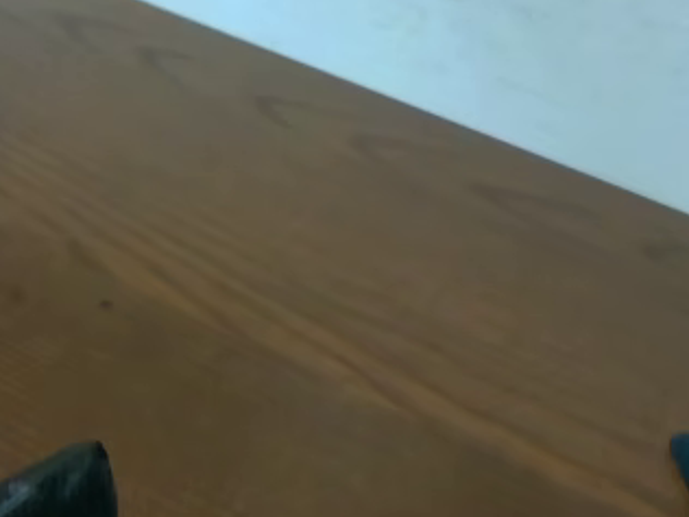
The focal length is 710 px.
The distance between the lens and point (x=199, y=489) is 28.3cm.
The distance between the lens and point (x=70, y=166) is 45.4cm.
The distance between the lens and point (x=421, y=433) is 32.3cm.
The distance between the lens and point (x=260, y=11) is 66.8cm.
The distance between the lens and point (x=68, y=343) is 33.6cm.
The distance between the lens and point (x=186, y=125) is 52.8cm.
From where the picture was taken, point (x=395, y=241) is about 45.1cm away.
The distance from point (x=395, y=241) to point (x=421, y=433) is 15.7cm.
